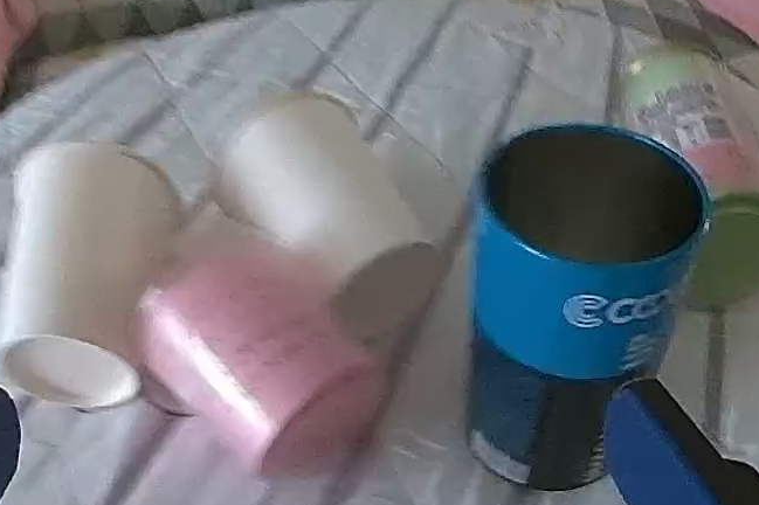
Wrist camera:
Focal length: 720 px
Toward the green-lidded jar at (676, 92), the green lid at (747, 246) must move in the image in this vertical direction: up.
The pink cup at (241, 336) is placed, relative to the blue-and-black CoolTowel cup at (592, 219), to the left in this shot.
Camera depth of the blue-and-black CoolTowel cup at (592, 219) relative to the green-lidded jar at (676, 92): closer.
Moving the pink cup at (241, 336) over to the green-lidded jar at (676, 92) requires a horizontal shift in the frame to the right.
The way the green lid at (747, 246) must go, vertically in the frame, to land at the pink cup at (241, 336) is down.
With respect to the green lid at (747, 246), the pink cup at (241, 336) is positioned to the left in the frame.
